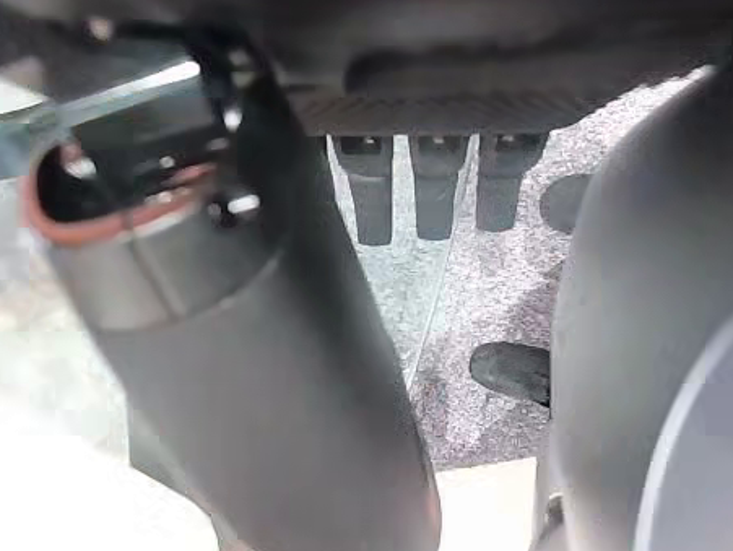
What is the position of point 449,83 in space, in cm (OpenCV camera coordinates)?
(1.0, -2.4, 6.1)

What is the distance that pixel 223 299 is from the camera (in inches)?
2.39

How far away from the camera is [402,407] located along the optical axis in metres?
0.091

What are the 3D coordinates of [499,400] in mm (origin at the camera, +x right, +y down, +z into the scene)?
(186, 174, 678)

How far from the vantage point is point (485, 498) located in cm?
70.4

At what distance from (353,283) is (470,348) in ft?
2.076

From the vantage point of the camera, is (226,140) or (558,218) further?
(558,218)

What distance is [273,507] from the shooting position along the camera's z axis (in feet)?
0.275

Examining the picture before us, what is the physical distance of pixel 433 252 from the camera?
2.229 ft

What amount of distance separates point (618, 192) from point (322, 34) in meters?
0.047

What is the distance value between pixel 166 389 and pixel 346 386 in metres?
0.026

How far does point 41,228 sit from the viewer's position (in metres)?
0.056

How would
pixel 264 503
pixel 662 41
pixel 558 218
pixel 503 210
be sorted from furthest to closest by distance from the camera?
1. pixel 558 218
2. pixel 503 210
3. pixel 264 503
4. pixel 662 41

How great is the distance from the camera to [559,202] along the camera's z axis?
602 mm

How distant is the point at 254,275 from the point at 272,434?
2.8 cm

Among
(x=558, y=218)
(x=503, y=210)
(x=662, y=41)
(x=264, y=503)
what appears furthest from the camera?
(x=558, y=218)

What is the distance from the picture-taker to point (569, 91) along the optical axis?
6.3cm

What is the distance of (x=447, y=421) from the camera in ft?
2.334

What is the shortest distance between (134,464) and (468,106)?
459mm

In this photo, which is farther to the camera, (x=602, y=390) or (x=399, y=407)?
(x=399, y=407)

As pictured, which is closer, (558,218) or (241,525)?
(241,525)

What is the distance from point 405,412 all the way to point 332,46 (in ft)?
0.214

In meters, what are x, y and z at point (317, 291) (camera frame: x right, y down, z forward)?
(-0.007, 0.002, 0.068)
